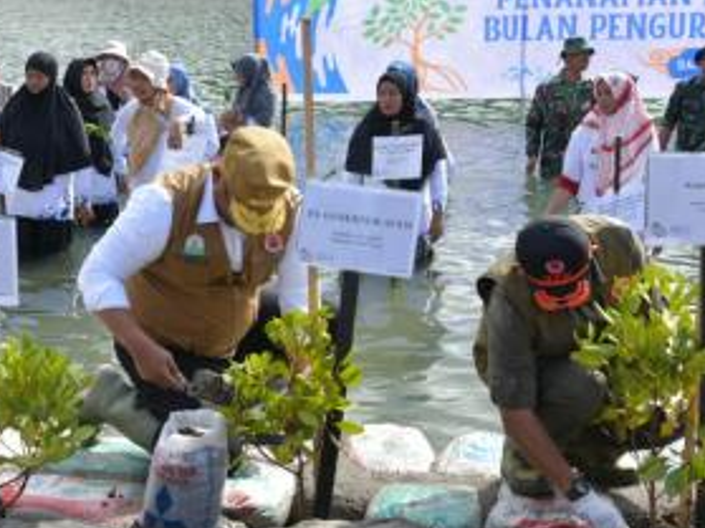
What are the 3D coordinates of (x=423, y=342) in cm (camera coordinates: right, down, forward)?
(36, 41, 722)

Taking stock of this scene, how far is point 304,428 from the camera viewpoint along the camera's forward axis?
159 inches

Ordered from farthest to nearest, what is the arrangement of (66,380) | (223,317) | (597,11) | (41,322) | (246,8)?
(246,8) > (597,11) > (41,322) > (223,317) > (66,380)

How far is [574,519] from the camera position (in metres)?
4.18

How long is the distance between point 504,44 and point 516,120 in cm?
342

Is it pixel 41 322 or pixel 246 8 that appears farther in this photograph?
pixel 246 8

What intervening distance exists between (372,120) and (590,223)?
12.5ft

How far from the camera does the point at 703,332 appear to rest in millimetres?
4057

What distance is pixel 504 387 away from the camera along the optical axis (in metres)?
4.10

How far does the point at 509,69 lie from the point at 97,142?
3652 mm

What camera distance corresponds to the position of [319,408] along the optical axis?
396cm

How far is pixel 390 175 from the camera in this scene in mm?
7637

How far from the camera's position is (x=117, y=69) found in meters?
9.86

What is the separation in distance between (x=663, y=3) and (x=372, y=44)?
7.61ft

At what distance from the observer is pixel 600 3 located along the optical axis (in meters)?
11.4

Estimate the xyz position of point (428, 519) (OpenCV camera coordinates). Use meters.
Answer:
(0.23, 0.80, 4.34)

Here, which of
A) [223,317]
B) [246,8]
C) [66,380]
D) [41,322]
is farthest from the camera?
[246,8]

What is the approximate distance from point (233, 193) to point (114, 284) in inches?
18.4

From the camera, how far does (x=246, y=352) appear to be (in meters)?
4.91

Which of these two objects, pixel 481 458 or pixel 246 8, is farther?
pixel 246 8

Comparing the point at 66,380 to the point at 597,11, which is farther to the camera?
the point at 597,11

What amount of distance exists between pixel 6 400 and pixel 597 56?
8400mm

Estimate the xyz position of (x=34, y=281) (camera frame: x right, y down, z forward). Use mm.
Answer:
(-2020, 114, 8560)
